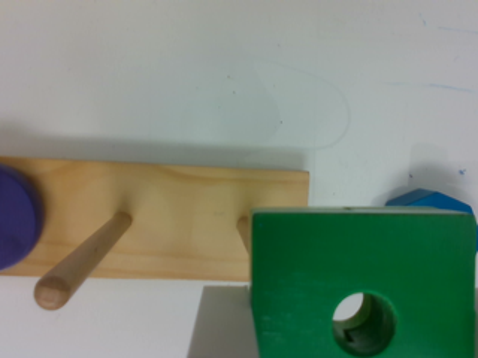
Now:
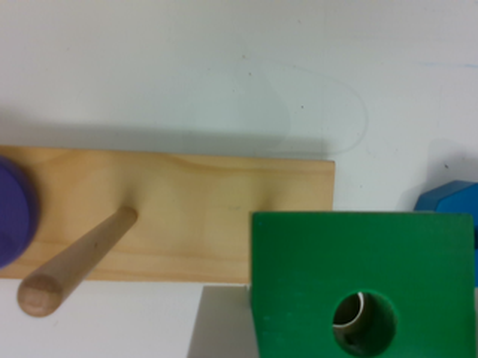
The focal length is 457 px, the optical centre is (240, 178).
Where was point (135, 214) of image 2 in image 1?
[129, 218]
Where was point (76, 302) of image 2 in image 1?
[77, 297]
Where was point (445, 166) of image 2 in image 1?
[410, 175]
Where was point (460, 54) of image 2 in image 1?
[424, 75]
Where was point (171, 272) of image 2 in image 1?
[162, 270]
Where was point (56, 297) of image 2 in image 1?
[64, 294]
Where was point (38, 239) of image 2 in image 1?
[42, 241]
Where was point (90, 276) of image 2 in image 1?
[90, 275]
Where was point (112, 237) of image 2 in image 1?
[110, 242]
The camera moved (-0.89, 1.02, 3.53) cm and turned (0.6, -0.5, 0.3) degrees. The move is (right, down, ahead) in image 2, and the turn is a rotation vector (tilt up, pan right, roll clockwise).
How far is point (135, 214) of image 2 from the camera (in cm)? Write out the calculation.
Same point in image 1: (129, 218)
Lens distortion: small
Corrected for the turn = (129, 218) rotated by (-0.6, 0.5, -0.3) degrees = (133, 223)
Shift in y = 223 - 214 = 9 px, too small to triangulate
Depth ~ 29.9 cm
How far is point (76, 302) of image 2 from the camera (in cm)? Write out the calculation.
Same point in image 1: (77, 297)
Lens distortion: small
Corrected for the turn = (77, 297) rotated by (-0.6, 0.5, -0.3) degrees = (82, 303)
Shift in x = 82 - 76 = 6 px, too small to triangulate
Depth ~ 32.3 cm
